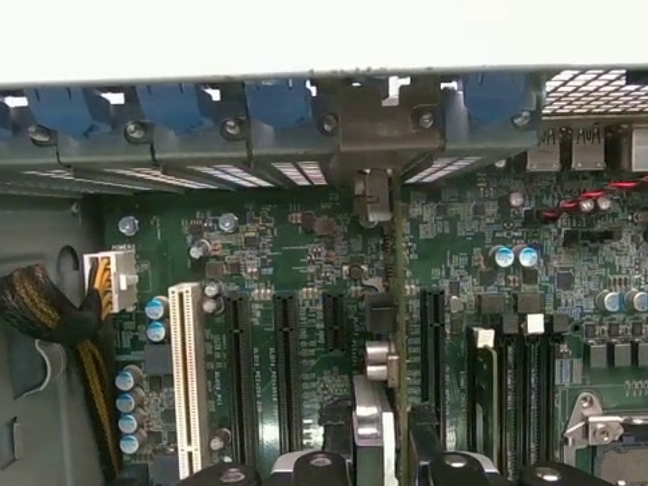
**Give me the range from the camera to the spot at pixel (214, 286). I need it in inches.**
roughly 8.4 in

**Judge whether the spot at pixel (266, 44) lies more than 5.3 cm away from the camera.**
yes

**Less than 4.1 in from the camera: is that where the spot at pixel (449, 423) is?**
no

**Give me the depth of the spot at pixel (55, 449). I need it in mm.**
roughly 195 mm

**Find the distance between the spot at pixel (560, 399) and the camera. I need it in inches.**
roughly 8.6 in

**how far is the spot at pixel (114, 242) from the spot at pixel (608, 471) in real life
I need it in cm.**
roughly 23.5 cm

